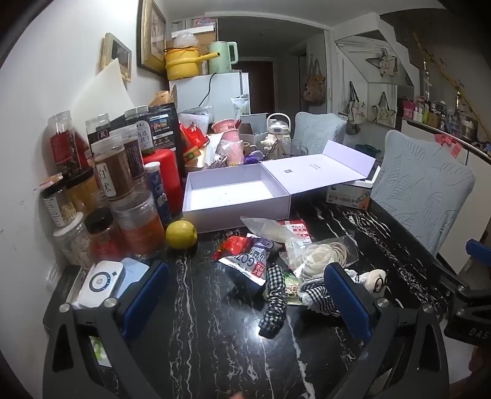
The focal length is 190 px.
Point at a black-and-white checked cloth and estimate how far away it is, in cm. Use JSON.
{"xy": [274, 294], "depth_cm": 21.8}
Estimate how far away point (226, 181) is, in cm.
56.8
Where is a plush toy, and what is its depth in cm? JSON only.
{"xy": [376, 281], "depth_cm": 17.8}
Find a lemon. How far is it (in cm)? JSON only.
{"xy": [181, 234], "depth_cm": 31.7}
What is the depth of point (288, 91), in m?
3.096
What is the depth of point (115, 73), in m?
0.394
